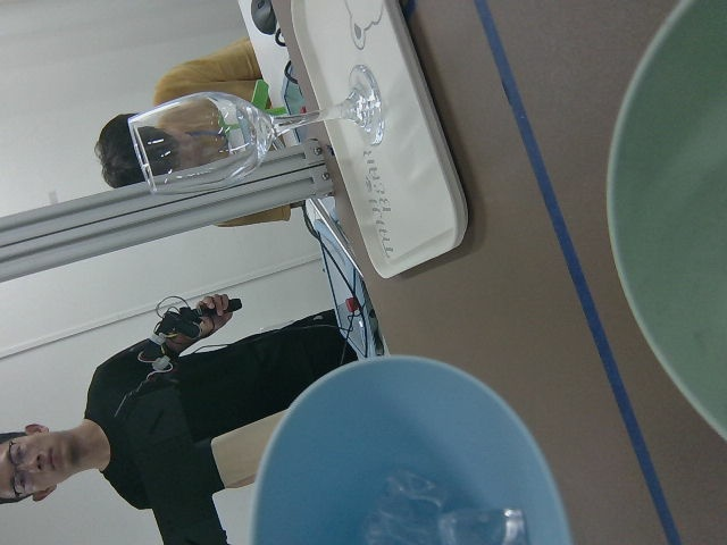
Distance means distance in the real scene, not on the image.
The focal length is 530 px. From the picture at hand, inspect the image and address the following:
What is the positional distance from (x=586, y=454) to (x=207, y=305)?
1163 millimetres

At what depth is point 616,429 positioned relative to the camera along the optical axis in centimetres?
28.3

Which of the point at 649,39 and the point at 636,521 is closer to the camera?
the point at 649,39

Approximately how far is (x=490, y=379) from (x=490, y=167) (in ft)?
0.57

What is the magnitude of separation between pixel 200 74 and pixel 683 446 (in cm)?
156.0

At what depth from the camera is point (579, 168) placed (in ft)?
0.81

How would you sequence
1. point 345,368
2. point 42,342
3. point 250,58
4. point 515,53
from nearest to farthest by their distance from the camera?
point 345,368 < point 515,53 < point 250,58 < point 42,342

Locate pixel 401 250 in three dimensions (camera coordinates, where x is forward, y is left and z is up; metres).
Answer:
(0.498, -0.035, 0.024)

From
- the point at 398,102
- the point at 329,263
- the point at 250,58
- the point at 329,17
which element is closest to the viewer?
the point at 398,102

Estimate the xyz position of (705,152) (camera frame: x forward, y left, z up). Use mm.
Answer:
(154, -100, 36)

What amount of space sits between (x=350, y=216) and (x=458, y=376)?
46.2 centimetres

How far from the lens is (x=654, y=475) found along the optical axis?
26.5 cm

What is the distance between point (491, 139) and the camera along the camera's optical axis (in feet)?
1.02

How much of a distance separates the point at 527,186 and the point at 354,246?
0.37 m

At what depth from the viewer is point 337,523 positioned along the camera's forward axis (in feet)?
0.61

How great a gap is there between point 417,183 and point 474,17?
0.489 feet

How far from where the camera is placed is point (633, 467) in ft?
0.92

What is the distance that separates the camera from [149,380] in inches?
45.20

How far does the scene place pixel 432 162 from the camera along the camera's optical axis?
38.3cm

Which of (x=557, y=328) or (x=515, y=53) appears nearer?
(x=515, y=53)

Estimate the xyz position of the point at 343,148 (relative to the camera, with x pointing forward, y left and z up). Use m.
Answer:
(0.557, 0.022, 0.135)

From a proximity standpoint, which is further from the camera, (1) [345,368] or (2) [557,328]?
(2) [557,328]

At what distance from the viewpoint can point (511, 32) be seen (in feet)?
0.86
